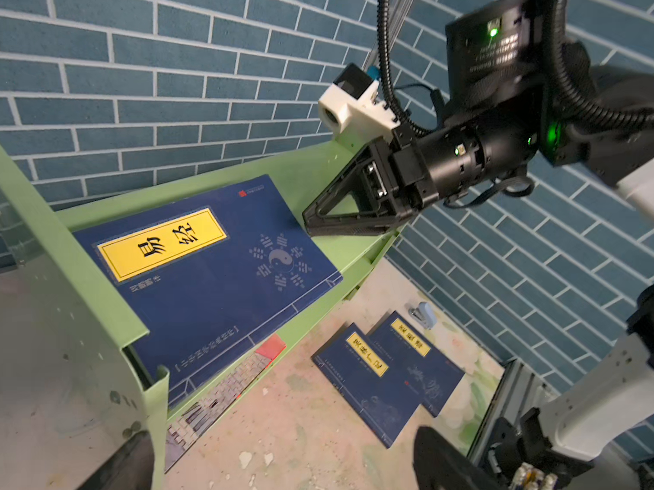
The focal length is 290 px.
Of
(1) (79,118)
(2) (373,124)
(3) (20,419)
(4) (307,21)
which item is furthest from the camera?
(4) (307,21)

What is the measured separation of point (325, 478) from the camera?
1.370ft

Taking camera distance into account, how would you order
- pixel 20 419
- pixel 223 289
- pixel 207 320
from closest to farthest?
pixel 207 320, pixel 223 289, pixel 20 419

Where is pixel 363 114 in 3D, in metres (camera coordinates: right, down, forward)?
(0.029, -0.105, 0.273)

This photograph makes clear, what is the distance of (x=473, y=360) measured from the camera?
74.7 centimetres

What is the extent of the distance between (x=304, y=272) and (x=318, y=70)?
1.959 feet

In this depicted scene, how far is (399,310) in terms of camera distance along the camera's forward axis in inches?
29.80

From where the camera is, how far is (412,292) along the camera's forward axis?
2.731 ft

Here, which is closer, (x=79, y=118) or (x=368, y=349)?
(x=79, y=118)

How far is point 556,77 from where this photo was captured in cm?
21.8

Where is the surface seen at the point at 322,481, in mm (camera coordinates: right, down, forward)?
(-7, 332, 413)

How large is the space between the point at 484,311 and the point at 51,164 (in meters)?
0.984

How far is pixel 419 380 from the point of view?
612 millimetres

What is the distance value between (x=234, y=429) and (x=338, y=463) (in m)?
0.174

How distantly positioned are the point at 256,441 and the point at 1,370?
0.373m

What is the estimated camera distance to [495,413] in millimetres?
655

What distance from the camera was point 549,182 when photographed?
0.697 m

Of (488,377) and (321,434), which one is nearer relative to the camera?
(321,434)

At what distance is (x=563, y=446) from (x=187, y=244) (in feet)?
1.888

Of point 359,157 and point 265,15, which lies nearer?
point 359,157

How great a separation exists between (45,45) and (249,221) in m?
0.358

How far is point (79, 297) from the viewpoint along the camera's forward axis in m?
0.107

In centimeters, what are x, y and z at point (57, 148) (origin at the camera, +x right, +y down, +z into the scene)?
(-41.2, -14.0, 40.1)
